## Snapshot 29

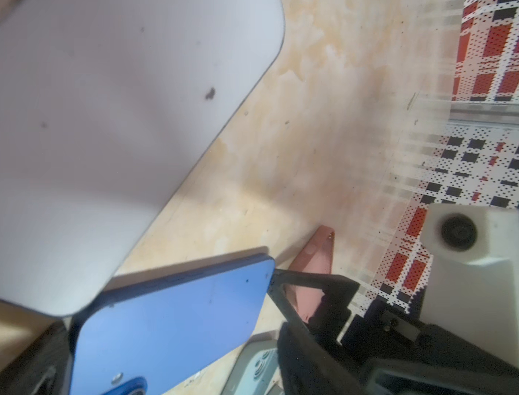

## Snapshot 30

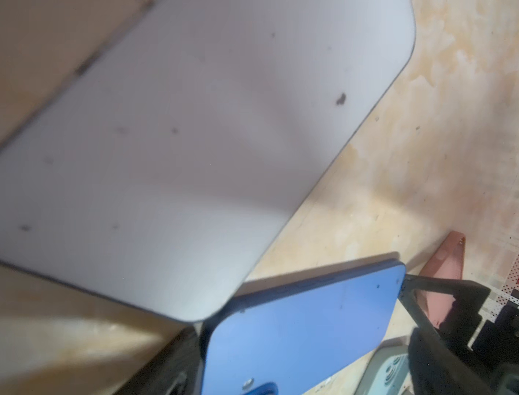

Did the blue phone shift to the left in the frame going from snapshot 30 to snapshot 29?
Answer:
yes
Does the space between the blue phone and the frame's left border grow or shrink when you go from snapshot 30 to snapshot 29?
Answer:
shrink
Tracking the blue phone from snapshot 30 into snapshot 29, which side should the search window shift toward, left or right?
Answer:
left
